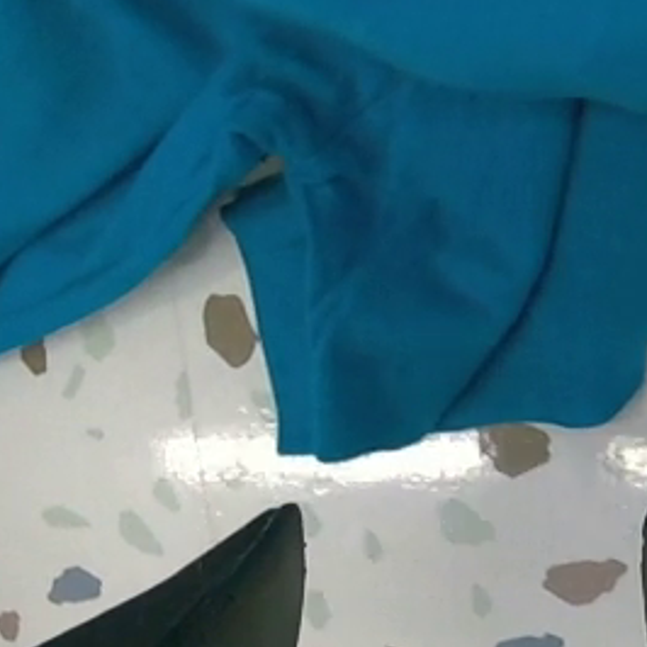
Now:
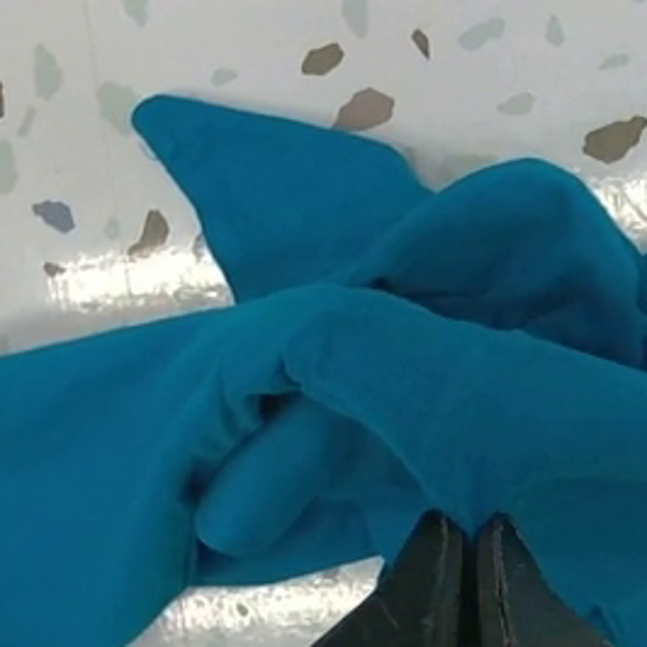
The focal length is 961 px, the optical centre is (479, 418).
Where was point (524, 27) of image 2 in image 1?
out of view
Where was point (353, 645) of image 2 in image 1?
on the gripper
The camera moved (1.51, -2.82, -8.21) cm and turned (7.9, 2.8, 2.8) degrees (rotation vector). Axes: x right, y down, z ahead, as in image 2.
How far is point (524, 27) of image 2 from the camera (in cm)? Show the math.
Match in image 1: out of view, so can't triangulate
Depth ≈ 27.9 cm
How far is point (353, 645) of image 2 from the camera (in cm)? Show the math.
Match in image 1: it moves with the camera, so can't triangulate
Depth ≈ 9.2 cm
